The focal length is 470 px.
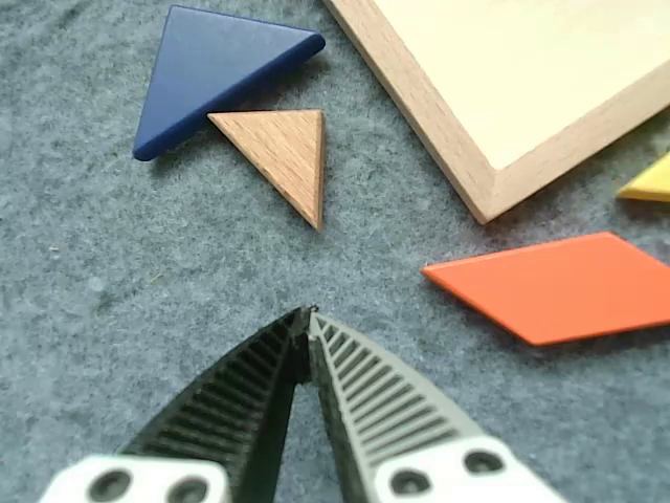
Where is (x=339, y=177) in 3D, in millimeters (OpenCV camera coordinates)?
(1, -22, 140)

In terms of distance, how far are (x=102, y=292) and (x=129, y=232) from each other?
0.021 meters

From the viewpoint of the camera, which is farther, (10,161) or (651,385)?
(10,161)

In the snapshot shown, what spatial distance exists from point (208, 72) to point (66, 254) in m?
0.072

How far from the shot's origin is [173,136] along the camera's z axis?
0.458 ft

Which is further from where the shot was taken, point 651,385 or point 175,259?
point 175,259

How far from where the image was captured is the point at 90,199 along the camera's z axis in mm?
150

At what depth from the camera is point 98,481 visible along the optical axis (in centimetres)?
7.1

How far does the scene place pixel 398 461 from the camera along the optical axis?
0.243ft

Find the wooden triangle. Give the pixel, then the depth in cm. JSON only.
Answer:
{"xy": [281, 152], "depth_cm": 13.3}

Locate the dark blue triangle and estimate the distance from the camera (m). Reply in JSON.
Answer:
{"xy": [215, 68], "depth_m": 0.137}

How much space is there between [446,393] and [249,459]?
0.221 feet

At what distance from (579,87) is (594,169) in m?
0.022

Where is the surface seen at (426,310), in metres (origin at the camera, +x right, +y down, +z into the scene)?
(0.026, 0.016, 0.133)

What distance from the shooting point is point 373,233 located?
0.137 meters

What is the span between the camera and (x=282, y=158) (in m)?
0.132

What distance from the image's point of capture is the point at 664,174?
0.119 meters

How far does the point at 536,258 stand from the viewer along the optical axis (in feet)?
0.396
